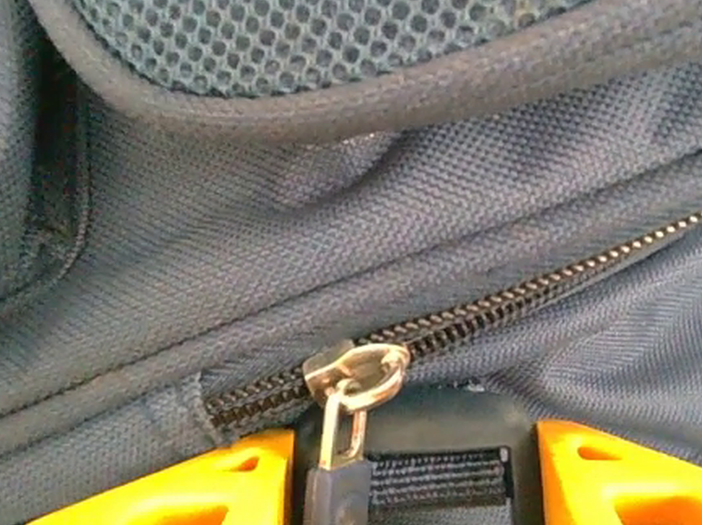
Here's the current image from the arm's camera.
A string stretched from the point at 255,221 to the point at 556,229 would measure 3.6cm.
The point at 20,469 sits 8.7cm from the camera.
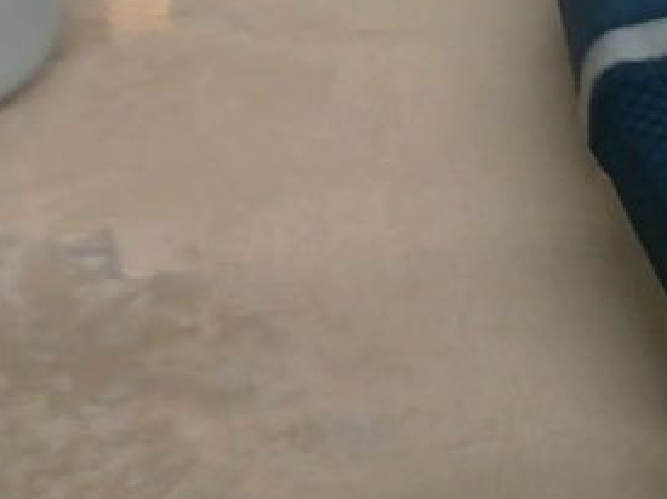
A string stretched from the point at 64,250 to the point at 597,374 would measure 12.6cm.
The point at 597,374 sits 20.2cm from the camera.
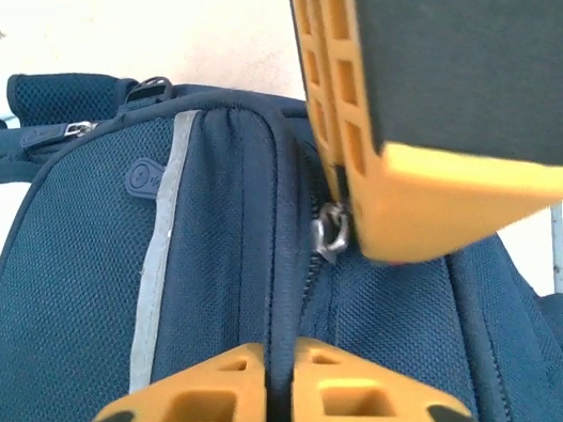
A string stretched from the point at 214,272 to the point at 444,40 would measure 9.5cm.
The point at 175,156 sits 14.0cm from the camera.
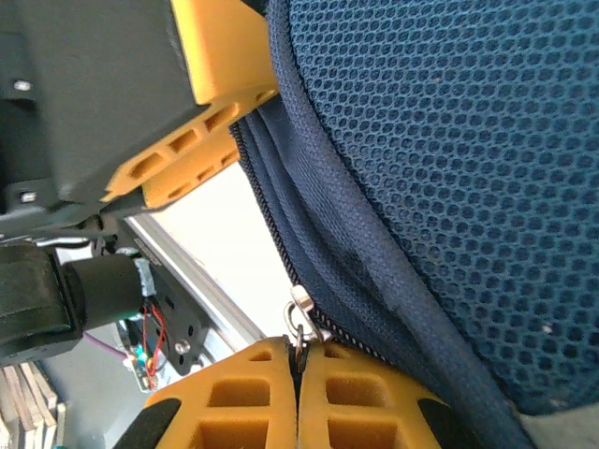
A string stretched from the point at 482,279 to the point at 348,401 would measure 3.6cm.
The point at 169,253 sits 33.0cm from the camera.
